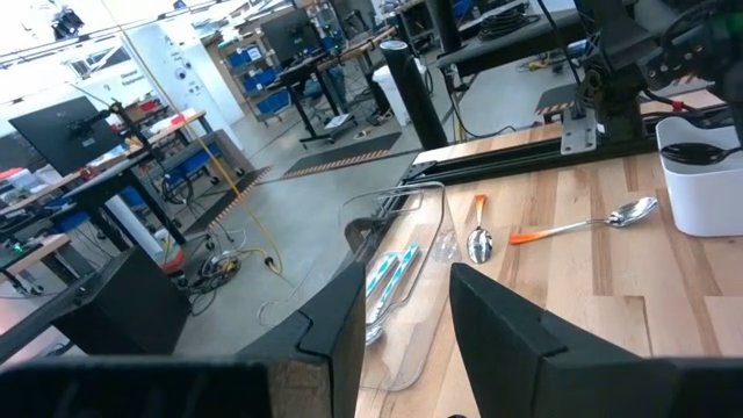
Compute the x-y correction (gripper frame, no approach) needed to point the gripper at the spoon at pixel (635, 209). 298 mm to the right; 92 mm down
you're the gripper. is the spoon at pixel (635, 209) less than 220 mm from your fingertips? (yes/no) no
